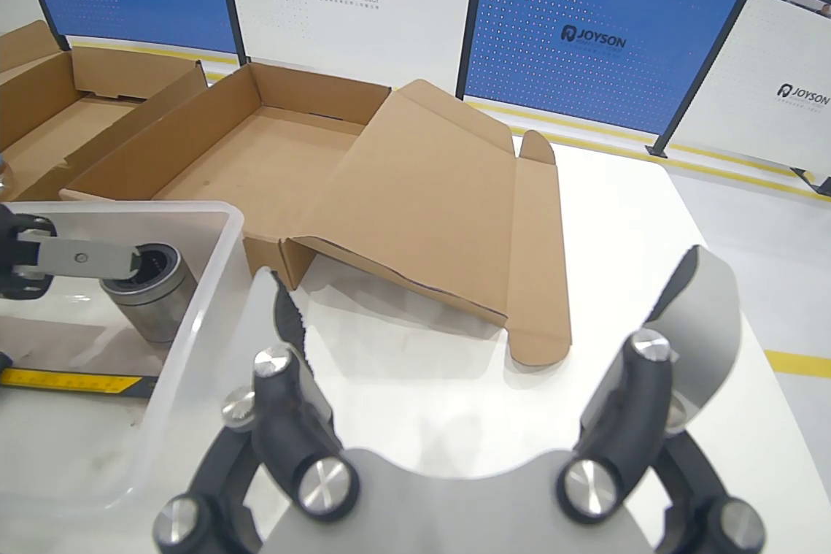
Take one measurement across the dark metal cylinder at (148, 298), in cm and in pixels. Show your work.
True span ≈ 5.0 cm
Opposite edges: (127, 317), (187, 267)
Apparent span = √((187 − 127)² + (317 − 267)²) = 78 px
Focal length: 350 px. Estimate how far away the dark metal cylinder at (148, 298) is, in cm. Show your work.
Depth = focal length × true span / apparent span = 350 × 5.0 / 78 = 22.4 cm
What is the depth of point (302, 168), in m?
0.439
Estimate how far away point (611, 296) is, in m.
0.374
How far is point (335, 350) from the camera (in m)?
0.288
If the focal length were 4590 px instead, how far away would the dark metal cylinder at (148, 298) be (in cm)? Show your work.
Depth = focal length × true span / apparent span = 4590 × 5.0 / 78 = 294.2 cm
